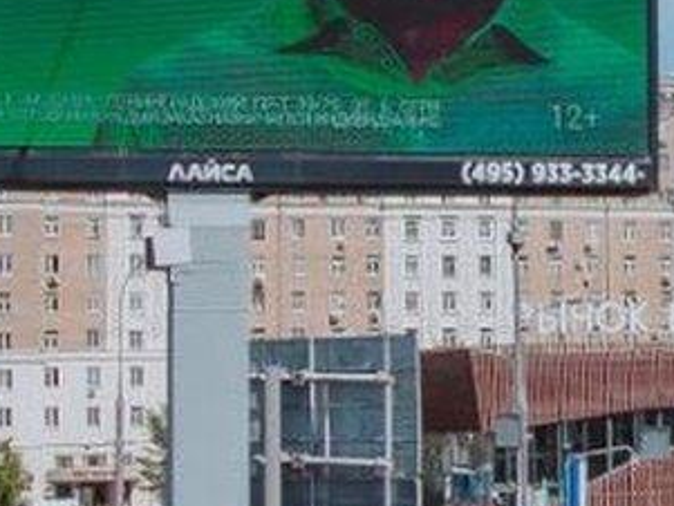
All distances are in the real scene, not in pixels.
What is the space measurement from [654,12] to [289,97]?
11.4 ft

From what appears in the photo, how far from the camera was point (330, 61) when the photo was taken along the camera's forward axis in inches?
954

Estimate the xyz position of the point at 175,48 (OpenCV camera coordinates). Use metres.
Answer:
(-1.37, -1.75, 23.85)

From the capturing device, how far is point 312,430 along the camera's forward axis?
25095mm

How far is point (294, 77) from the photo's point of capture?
24.1 metres

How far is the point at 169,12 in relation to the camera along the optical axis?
78.1 ft

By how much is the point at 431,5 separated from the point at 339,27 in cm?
87

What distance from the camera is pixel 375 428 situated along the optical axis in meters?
24.3

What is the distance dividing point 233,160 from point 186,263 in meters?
0.97

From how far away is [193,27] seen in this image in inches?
940

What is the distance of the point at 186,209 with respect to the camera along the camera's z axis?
24.0 metres

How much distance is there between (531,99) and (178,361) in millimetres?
3886

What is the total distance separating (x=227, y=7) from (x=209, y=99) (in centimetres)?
80

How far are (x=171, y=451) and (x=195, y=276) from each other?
153 cm

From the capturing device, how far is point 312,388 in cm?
2508

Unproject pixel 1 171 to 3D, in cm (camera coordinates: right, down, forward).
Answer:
(-279, -69, 2346)

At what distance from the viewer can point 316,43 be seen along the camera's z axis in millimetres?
24196

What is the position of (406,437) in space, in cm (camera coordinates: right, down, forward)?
(60, 160, 2411)
